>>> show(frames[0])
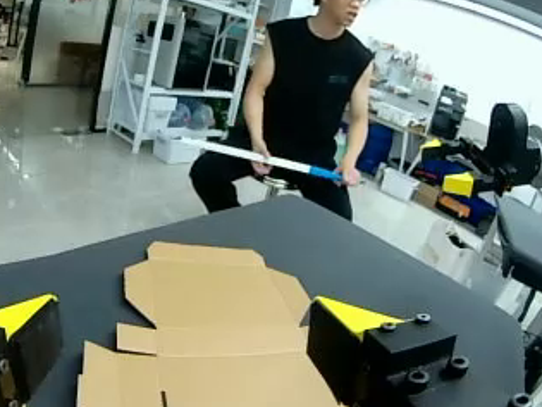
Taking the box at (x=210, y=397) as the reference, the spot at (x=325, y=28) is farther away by 3.1 feet.
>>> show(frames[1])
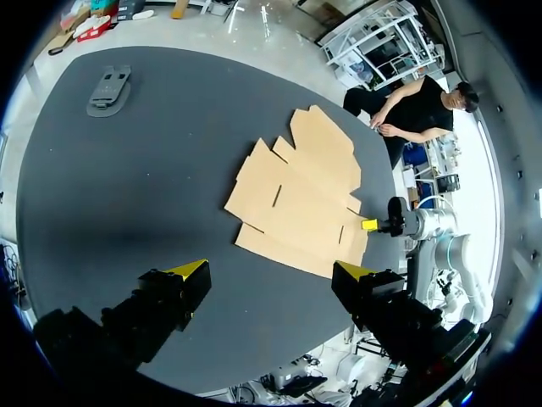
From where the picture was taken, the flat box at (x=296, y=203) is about 1.1 feet away.
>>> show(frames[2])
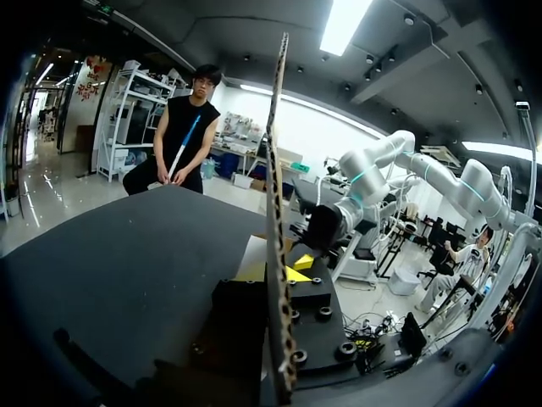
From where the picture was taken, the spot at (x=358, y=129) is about 14.9 feet away.
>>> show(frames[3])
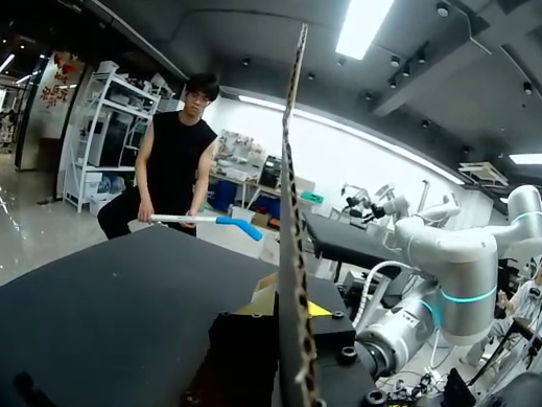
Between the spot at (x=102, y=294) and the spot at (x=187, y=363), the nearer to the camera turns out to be the spot at (x=187, y=363).
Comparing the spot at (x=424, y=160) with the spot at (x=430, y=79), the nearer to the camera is the spot at (x=430, y=79).
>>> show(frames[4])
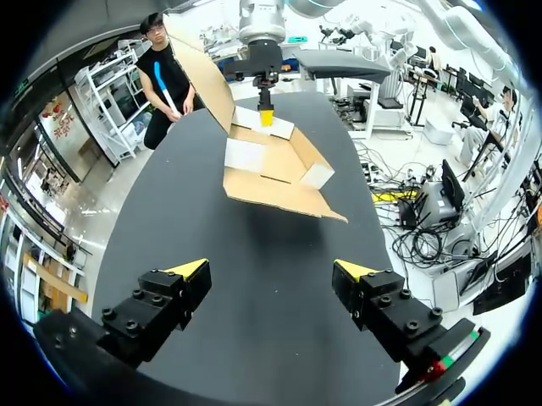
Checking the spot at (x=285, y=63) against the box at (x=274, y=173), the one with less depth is the box at (x=274, y=173).
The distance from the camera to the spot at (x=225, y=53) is 10.3 feet.
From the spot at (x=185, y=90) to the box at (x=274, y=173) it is 4.3 feet.
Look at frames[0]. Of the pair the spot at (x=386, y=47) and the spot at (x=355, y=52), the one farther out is the spot at (x=386, y=47).
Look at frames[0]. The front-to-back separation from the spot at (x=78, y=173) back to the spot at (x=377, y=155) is 7.4 feet.
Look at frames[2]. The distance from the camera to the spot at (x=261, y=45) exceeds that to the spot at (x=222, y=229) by 8.0 feet.
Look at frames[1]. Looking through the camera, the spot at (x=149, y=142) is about 0.7 feet away.
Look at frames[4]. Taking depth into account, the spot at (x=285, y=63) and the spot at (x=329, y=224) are 14.8 feet apart.
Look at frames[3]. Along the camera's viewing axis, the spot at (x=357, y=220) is 13.0 feet out.
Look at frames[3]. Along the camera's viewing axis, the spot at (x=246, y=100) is 16.0 feet out.
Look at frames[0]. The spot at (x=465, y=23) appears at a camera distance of 13.0 feet.
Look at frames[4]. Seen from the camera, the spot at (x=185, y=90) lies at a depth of 3.4 feet.
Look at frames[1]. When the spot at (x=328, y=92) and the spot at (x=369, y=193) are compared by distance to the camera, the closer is the spot at (x=369, y=193).
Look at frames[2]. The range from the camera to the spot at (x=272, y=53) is 10.8 feet.
